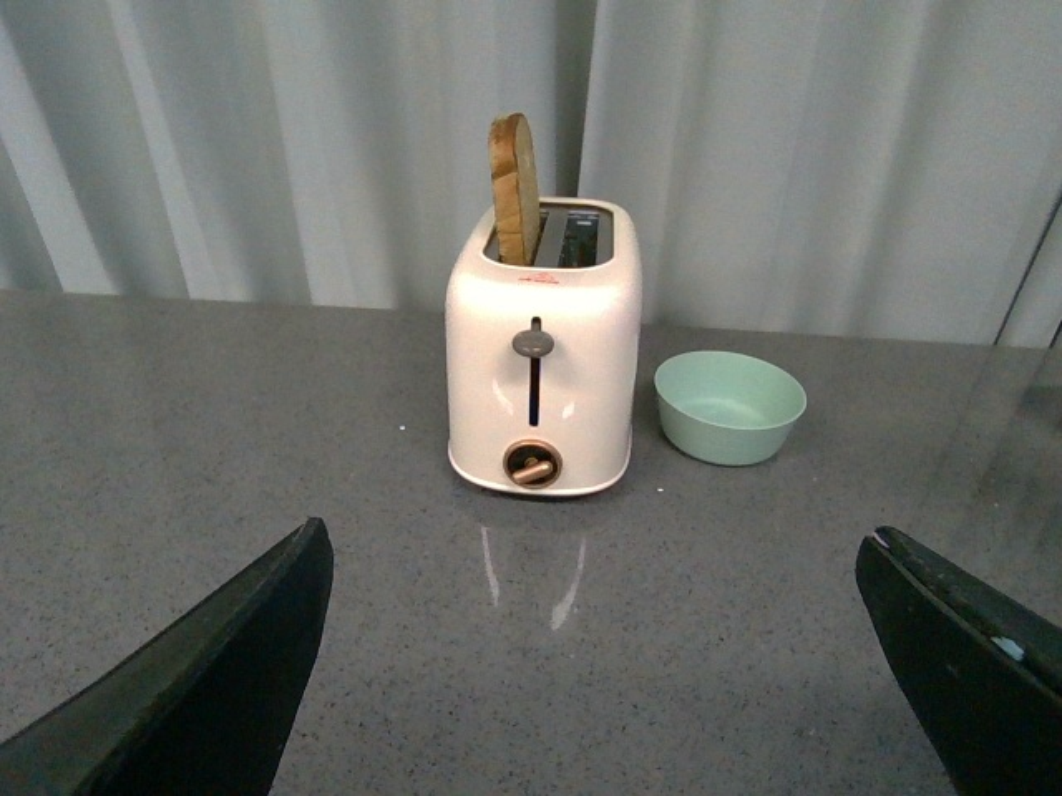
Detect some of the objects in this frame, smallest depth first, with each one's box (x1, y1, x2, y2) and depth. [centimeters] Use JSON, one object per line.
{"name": "white toaster", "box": [445, 197, 642, 496], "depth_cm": 38.2}
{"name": "bread slice", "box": [488, 113, 539, 265], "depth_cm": 42.8}
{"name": "light green bowl", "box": [654, 352, 806, 466], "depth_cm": 57.9}
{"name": "grey curtain", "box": [0, 0, 1062, 345], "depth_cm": 63.3}

